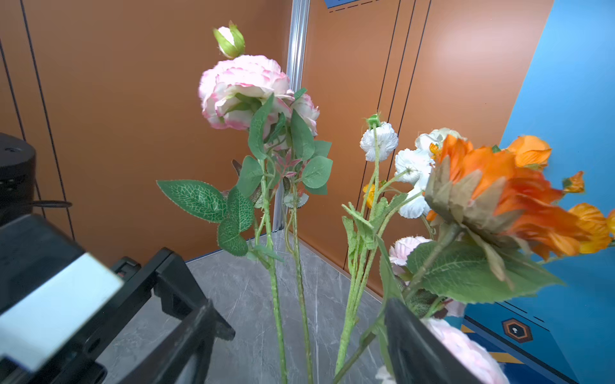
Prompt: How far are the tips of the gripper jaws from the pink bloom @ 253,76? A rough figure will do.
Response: 16 cm

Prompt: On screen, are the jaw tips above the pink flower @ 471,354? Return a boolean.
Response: True

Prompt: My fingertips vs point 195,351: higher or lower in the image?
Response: Higher

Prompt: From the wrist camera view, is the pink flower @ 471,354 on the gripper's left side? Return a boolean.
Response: False

